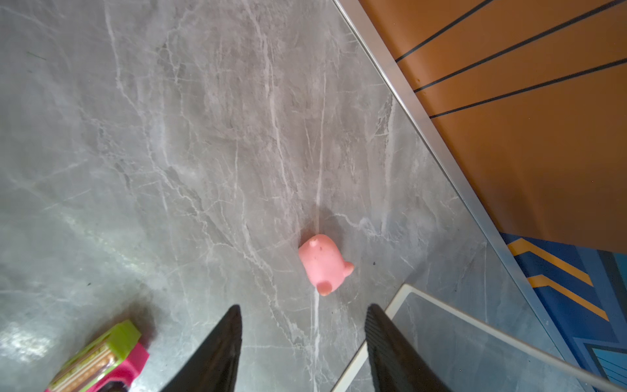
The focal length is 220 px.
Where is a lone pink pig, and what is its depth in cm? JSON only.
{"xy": [324, 263], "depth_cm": 15.8}
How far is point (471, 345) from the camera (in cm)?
27.3
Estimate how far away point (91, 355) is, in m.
0.110
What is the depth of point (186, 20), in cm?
14.2
